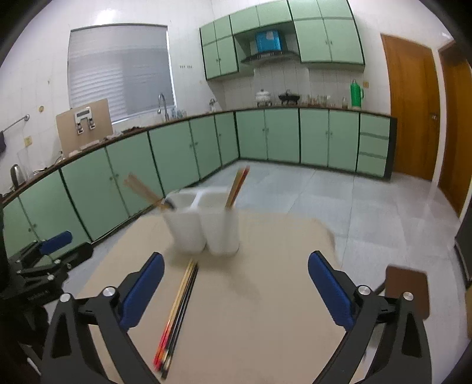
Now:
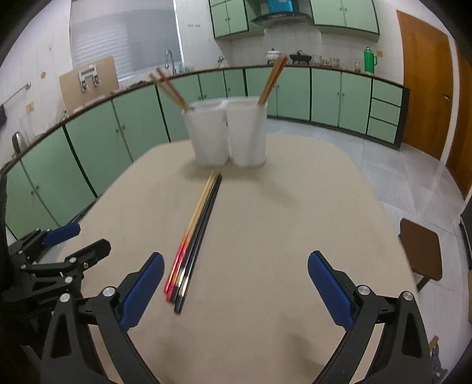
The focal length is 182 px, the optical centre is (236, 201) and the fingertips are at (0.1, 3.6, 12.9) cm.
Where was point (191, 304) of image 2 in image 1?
[174, 374]
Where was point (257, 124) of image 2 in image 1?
[226, 225]
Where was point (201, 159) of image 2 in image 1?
[181, 246]
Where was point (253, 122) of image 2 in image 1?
[222, 224]
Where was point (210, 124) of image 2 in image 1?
[186, 223]
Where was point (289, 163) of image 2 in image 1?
[260, 251]
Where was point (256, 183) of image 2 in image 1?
[227, 276]
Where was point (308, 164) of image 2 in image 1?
[277, 251]
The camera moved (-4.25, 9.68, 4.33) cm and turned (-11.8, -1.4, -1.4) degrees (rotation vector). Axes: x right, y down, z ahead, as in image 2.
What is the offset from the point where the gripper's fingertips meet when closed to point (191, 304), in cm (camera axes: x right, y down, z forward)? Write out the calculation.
Match in image 1: (174, 374)
Lens distortion: too large to triangulate
Depth by eye ≈ 14.9 cm
Right of the camera ≈ -4.3 cm
Down from the camera ≈ 9.9 cm
Offset = (right, down, depth) − fingertips = (-4.3, 9.9, 14.9) − (0.1, 3.6, 12.9) = (-4.4, 6.3, 2.0) cm
Would the fingertips close on that exact spot? no
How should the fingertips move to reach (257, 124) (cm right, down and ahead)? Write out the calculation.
Match in image 1: (226, 225)
Lens distortion: too large to triangulate
Depth by eye ≈ 27.0 cm
Right of the camera ≈ 3.4 cm
Down from the camera ≈ -12.2 cm
Offset = (right, down, depth) − fingertips = (3.4, -12.2, 27.0) − (0.1, 3.6, 12.9) = (3.3, -15.8, 14.1) cm
Would the fingertips close on that exact spot? no
